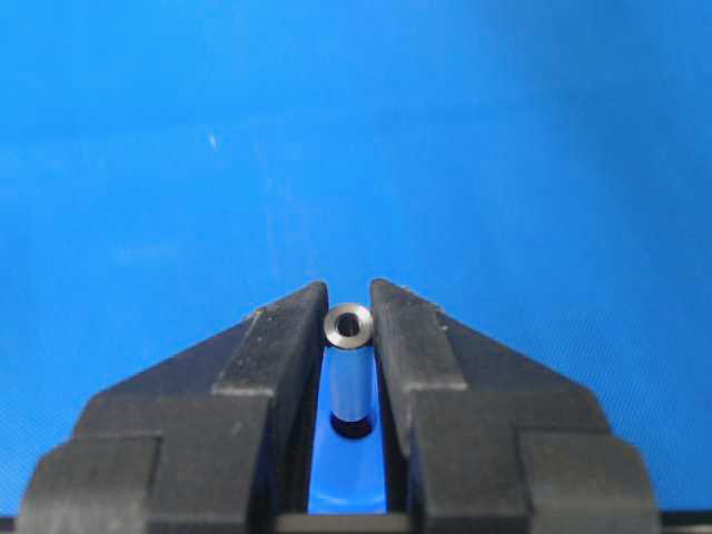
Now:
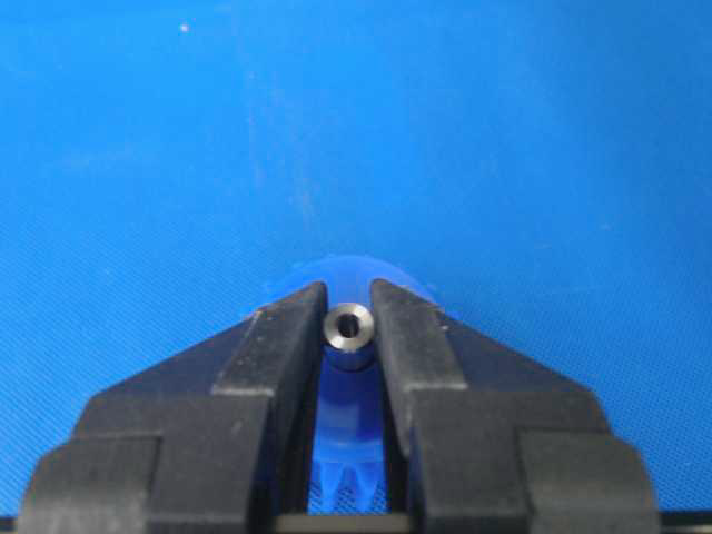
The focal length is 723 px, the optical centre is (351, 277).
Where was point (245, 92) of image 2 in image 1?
[264, 195]
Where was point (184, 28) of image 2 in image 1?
[212, 138]
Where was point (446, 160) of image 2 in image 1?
[436, 255]
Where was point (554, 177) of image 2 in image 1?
[529, 270]
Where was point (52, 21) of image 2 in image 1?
[100, 133]
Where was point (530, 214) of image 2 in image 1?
[508, 302]
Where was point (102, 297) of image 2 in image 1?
hidden
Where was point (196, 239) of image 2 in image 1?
[222, 324]
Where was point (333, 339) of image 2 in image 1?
moved
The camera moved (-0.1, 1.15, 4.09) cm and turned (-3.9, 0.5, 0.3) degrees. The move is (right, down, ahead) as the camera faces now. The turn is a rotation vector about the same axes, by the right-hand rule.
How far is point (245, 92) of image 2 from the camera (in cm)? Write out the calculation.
In image 1: (264, 195)
Lens distortion: small
Without the rotation = (264, 195) rotated by (3.9, -0.5, -0.3) degrees = (256, 145)
Shift in y = 145 - 92 = 53 px
Pixels from centre = 145 - 277 = -132 px
Depth = (focal length * move down - pixels from centre * move ahead) / shift = (723 * 1.15 - (-132) * 4.09) / 53 = (831.45 - (-539.88)) / 53 = 1371.33 / 53 = 25.9 cm
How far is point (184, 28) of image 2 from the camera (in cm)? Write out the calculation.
In image 1: (212, 138)
Lens distortion: small
Without the rotation = (212, 138) rotated by (3.9, -0.5, -0.3) degrees = (202, 87)
Shift in y = 87 - 28 = 59 px
Pixels from centre = 87 - 277 = -190 px
Depth = (focal length * move down - pixels from centre * move ahead) / shift = (723 * 1.15 - (-190) * 4.09) / 59 = (831.45 - (-777.1)) / 59 = 1608.55 / 59 = 27.3 cm
